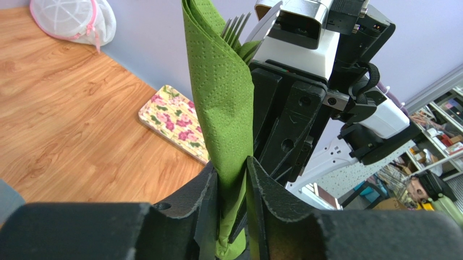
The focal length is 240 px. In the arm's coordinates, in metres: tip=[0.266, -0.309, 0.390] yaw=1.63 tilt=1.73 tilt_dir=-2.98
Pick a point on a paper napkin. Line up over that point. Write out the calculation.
Paper napkin: at (220, 92)
Going straight down, the gripper lands: below the image
Gap right in the image ≈ -0.038 m
Gap up in the image ≈ -0.014 m (measured in the arm's xy plane; from this camera angle, the point appears above the landing spot)
Image right, in the arm's axes = (cos(yaw), sin(yaw)) = (cos(1.63), sin(1.63)) = (-0.059, 0.998)
Image up, in the arm's axes = (-sin(yaw), cos(yaw)) = (-0.998, -0.059)
Move = gap right × image right + gap up × image up = -0.038 × (-0.059, 0.998) + (-0.014) × (-0.998, -0.059) = (0.016, -0.037) m
New position = tip + move = (0.266, -0.309) + (0.016, -0.037) = (0.282, -0.346) m
Distance to move = √(0.016² + (-0.037)²) = 0.040 m
Already lined up (within 0.02 m)? 0.040 ≥ 0.02, so no
